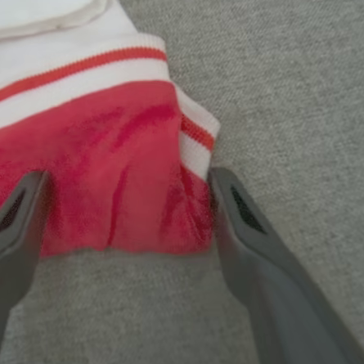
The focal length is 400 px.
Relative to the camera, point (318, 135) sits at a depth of 4 inches.
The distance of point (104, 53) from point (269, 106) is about 2 inches.
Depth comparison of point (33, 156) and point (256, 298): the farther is point (33, 156).
